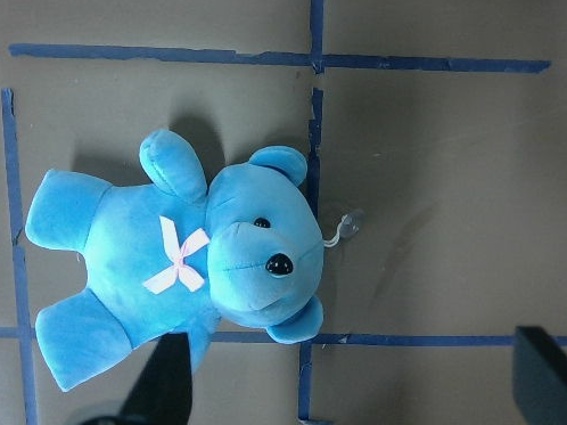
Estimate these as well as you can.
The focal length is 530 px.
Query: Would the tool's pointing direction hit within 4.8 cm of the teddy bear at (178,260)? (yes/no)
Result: No.
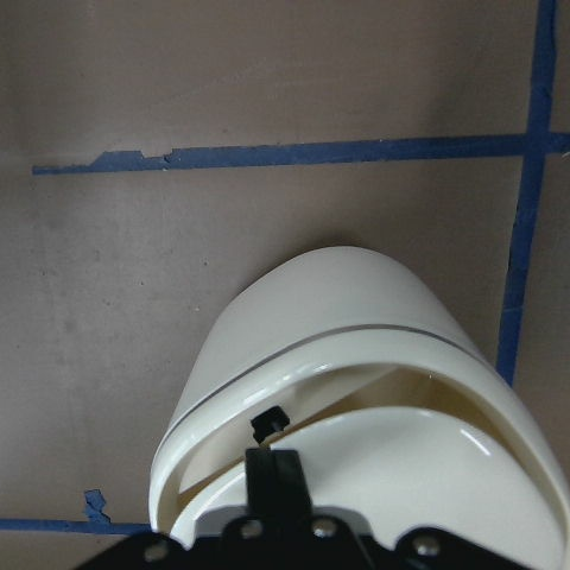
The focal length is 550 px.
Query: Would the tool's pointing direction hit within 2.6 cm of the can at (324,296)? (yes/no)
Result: No.
